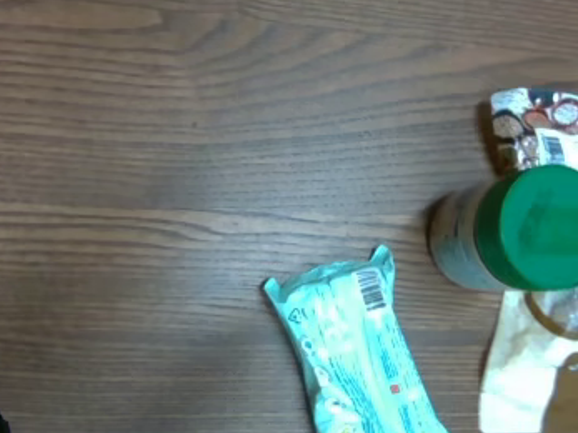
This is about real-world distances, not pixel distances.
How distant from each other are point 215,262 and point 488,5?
257mm

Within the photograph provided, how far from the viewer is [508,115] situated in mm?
365

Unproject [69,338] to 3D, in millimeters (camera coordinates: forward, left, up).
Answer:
(305, 125, -70)

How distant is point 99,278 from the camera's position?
12.29 inches

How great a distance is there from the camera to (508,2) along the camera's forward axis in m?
0.382

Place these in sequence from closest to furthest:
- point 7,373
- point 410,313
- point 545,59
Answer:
point 7,373
point 410,313
point 545,59

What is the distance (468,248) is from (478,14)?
0.180 m

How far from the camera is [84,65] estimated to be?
0.324 meters

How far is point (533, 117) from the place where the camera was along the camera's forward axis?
14.44 inches

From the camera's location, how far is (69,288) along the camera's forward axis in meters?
0.308

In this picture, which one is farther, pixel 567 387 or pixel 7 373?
pixel 567 387

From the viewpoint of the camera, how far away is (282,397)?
323 millimetres

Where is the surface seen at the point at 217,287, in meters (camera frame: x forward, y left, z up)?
(0.323, 0.043, -0.043)

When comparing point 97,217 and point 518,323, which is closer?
point 97,217

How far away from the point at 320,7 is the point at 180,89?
0.106 metres

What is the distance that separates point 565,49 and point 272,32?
21.0 centimetres

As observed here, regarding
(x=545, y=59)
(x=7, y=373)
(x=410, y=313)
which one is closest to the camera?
(x=7, y=373)

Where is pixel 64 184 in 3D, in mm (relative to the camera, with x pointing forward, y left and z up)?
(315, 130, 18)

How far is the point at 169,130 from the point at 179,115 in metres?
0.011

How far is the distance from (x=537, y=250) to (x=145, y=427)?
0.234 m

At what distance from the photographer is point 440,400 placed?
34.1 centimetres

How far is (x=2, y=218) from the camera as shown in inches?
12.07

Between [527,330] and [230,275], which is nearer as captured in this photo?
[230,275]
